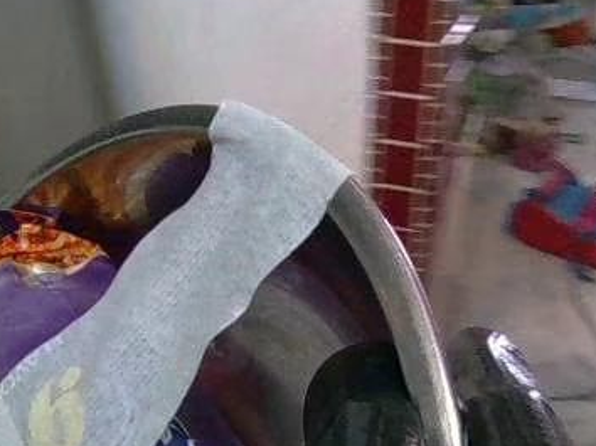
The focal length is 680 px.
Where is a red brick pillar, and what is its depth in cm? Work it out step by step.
Pixel: (416, 12)
Edge pixels: (376, 99), (444, 101)
Span in the image = sqrt((444 - 376)**2 + (101 - 99)**2) = 68 px
True span ~ 6.9 cm
Depth = focal length * true span / span in the image = 680 * 6.9 / 68 = 69.0 cm
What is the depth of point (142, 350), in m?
0.107
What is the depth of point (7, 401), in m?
0.116
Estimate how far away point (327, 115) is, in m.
0.730
